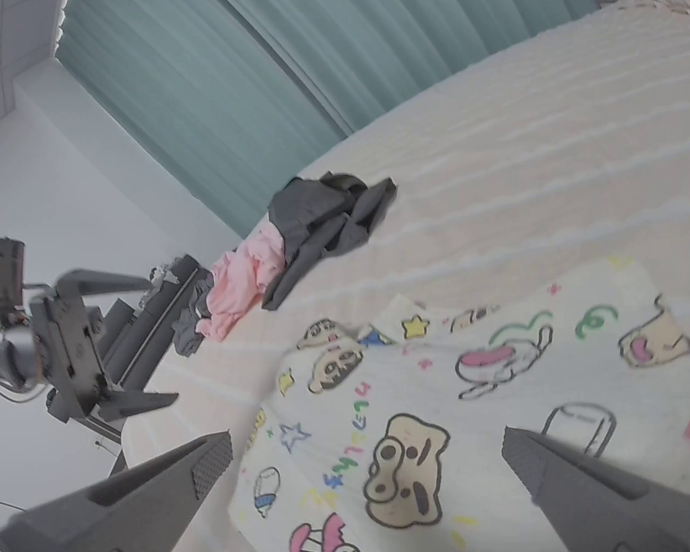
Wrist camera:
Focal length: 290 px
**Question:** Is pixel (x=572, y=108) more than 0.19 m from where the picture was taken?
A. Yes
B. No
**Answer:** A

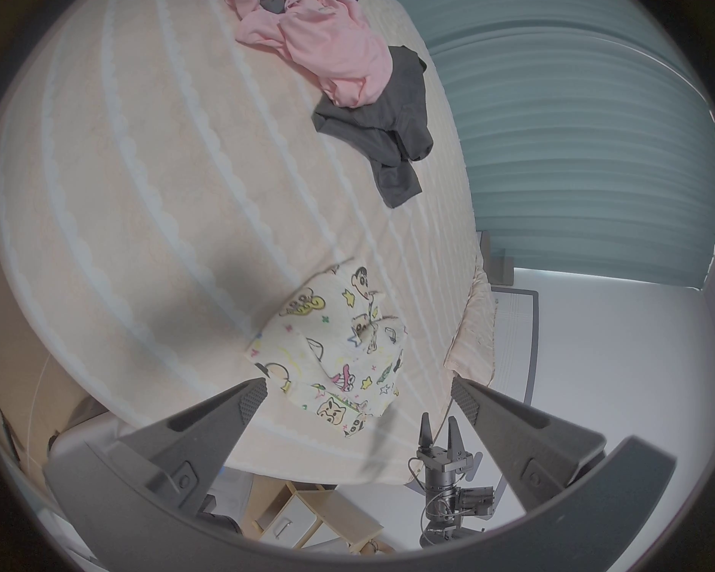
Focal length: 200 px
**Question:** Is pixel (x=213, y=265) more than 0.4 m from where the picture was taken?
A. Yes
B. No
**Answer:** B

